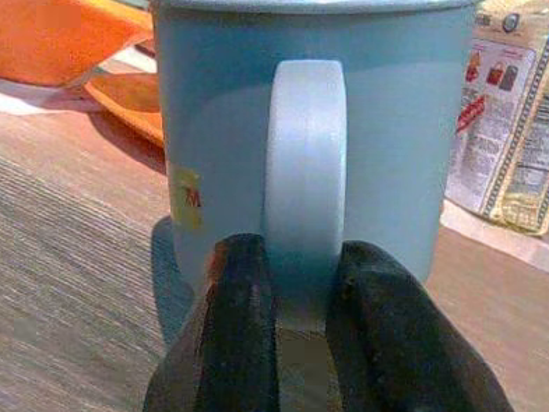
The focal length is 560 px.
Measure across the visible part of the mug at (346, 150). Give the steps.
Real span ≈ 7.2 cm
Edges: (165, 150), (449, 150)
Span in the image = 449 − 165 = 284 px
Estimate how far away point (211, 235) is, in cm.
14.4
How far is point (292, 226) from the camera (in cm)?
9.0
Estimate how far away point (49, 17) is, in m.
0.281
